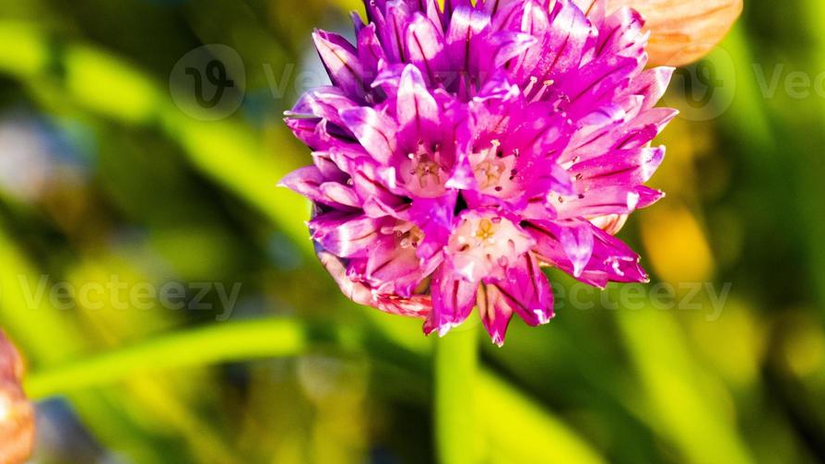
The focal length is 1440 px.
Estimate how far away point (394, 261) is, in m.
0.103
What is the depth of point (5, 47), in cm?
13.4
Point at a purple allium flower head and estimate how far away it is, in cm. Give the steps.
Position in the image: (480, 145)
Edge pixels: (323, 259), (642, 29)
Size in pixels = √((642 - 323)² + (259 - 29)²) = 393 px
Physical size ≈ 2.8 cm
Distance from the camera = focal length · physical size / size in pixels = 1440 · 2.8 / 393 = 10.3 cm
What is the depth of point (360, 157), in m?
0.099
